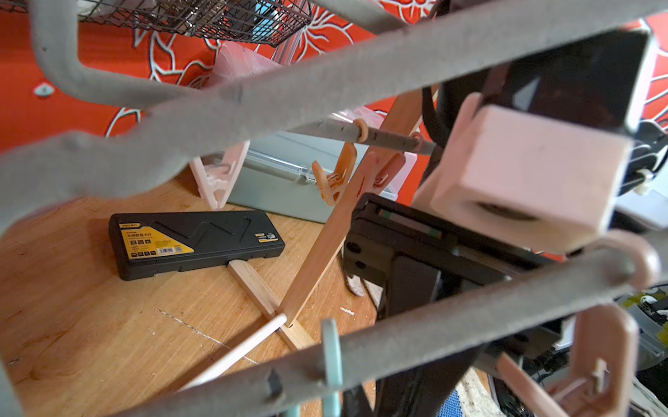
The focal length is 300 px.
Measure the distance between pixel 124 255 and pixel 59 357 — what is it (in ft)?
0.372

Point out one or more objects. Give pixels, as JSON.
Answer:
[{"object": "pink clips", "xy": [587, 395]}]

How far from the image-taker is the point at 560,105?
0.071 m

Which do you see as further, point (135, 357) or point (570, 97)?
point (135, 357)

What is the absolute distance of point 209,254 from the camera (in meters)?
0.413

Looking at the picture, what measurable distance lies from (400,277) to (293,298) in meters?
0.284

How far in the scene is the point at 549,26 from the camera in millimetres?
68

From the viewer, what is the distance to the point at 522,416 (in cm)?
55.0

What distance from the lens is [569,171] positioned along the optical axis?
68mm

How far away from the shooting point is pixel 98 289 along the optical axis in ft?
1.041

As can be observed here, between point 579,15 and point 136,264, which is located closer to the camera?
point 579,15

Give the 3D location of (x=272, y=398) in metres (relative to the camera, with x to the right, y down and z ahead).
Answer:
(-0.014, 0.040, 0.065)

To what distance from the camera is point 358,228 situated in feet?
0.472

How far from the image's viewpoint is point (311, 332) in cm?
44.3

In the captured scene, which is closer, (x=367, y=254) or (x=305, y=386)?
(x=305, y=386)

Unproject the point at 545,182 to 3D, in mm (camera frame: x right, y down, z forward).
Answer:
(44, -5, 68)

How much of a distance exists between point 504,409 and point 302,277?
45.2 centimetres
